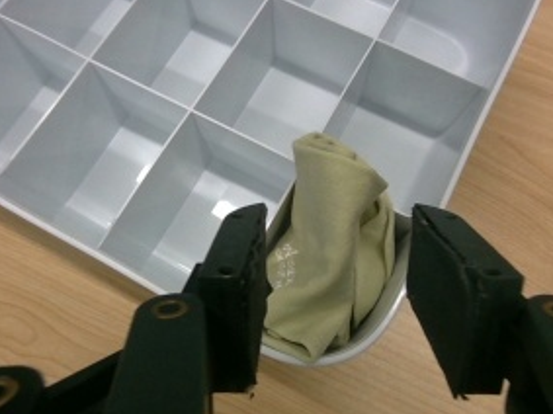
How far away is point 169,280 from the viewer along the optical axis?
228 millimetres

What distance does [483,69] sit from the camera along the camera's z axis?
0.826 feet

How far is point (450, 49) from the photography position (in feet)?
0.883

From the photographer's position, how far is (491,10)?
0.778 ft

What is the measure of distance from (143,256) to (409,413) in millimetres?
162

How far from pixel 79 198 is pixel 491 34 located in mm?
262

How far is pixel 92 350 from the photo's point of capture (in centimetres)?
23.3

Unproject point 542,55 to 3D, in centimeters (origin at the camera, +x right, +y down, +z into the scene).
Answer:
(17.4, -9.9, 26.7)

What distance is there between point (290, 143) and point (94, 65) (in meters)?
0.112

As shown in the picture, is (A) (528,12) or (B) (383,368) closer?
(A) (528,12)

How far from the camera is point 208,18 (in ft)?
0.908

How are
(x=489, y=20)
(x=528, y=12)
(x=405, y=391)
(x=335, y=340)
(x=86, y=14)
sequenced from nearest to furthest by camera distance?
1. (x=335, y=340)
2. (x=528, y=12)
3. (x=405, y=391)
4. (x=489, y=20)
5. (x=86, y=14)

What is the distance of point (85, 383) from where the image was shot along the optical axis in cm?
6.4

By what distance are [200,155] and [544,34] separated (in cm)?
23.9

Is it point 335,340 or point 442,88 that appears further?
point 442,88

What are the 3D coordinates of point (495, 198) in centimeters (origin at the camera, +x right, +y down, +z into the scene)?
(12.8, -0.5, 24.1)

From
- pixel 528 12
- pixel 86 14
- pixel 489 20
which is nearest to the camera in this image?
pixel 528 12

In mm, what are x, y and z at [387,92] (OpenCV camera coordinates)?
(65, -67, 244)

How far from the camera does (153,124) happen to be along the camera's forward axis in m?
0.259

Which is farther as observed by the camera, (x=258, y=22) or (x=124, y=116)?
(x=124, y=116)

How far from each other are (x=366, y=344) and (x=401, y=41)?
206 millimetres

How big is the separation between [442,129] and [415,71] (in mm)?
45

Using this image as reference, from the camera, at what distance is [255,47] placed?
0.238m
